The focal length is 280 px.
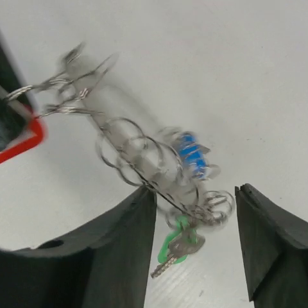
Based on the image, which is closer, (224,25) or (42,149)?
(42,149)

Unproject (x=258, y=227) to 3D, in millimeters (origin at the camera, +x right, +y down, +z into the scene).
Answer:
(36, 25, 90)

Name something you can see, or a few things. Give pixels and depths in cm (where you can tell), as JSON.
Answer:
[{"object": "red key", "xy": [5, 151]}, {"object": "blue key", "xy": [191, 154], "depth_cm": 34.3}, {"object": "green key", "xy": [163, 252], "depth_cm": 31.7}, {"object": "ring", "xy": [147, 163]}]

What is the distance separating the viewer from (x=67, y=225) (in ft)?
1.042

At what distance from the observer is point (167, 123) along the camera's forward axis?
0.352m

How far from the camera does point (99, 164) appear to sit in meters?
0.335

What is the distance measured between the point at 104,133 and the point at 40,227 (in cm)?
12.3

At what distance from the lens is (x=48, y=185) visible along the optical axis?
1.069ft

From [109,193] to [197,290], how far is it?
14.9 centimetres

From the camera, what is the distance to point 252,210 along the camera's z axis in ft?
0.328

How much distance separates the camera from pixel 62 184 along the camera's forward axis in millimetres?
327

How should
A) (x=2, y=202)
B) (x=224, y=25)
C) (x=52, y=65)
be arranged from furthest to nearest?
(x=224, y=25), (x=52, y=65), (x=2, y=202)

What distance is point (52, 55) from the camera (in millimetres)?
363

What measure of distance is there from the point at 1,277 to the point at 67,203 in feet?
0.964

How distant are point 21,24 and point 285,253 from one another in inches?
15.95

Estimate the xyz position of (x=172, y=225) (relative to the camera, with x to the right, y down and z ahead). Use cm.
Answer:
(2.3, 8.4, 32.3)

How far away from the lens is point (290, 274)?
59 millimetres

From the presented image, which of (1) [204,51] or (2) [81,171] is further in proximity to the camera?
(1) [204,51]
